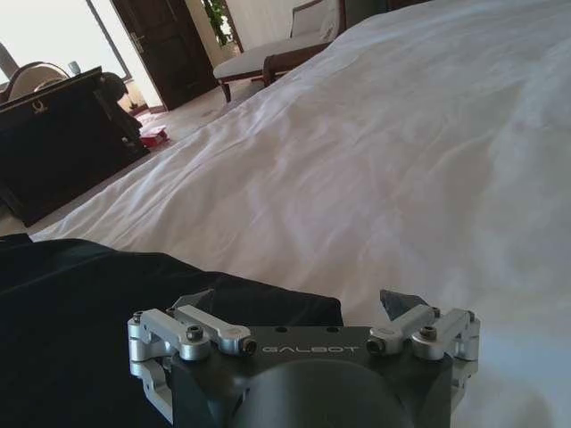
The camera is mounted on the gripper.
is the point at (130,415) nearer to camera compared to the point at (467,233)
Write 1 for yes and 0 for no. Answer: 1
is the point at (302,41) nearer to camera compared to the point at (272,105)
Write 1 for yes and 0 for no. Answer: 0
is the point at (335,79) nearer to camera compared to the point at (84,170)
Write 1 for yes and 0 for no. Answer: 1
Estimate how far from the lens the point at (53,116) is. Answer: 2770 mm
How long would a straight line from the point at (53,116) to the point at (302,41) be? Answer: 2176 mm
